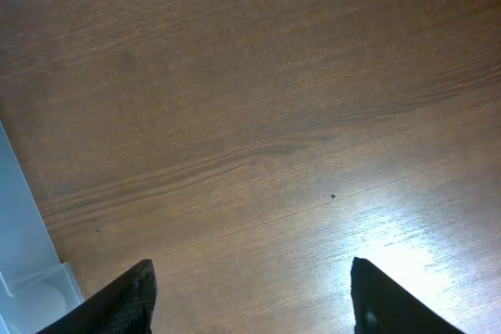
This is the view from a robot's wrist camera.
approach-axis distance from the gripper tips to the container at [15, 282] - 18.0 centimeters
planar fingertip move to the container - left by 26.5 centimeters, then down by 19.1 centimeters
